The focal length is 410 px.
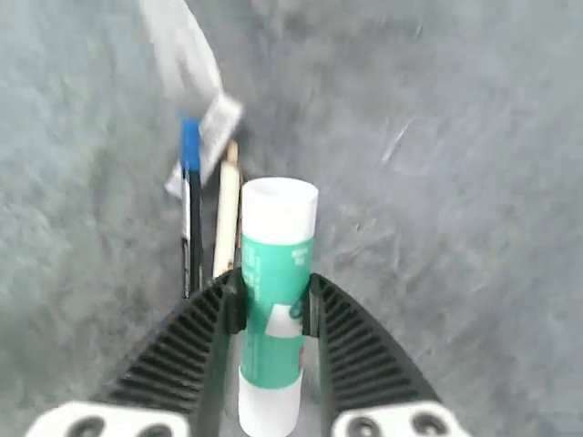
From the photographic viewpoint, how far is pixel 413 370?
0.092m

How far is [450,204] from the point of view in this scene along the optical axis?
24.9 cm

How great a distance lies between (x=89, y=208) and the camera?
0.234 metres

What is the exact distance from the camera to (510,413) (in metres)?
0.232

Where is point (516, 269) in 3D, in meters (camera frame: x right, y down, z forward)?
(0.129, 0.030, 0.246)

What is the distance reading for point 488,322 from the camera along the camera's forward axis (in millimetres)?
240

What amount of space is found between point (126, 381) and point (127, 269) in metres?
0.158

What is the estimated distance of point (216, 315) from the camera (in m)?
0.112

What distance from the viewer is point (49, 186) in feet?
0.770

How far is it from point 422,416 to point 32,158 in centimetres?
24.8

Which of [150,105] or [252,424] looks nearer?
[252,424]

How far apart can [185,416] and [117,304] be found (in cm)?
16.9

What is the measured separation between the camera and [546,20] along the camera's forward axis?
0.891 feet

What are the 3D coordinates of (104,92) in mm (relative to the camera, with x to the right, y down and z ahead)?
(-116, -75, 244)

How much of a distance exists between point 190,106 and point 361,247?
0.132 m

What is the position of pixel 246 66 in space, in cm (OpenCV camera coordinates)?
(-3.3, -9.3, 25.1)

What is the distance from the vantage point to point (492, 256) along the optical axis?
0.246m

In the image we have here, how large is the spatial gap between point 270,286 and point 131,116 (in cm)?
16.9

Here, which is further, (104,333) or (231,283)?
(104,333)

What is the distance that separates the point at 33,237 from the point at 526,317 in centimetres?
28.6
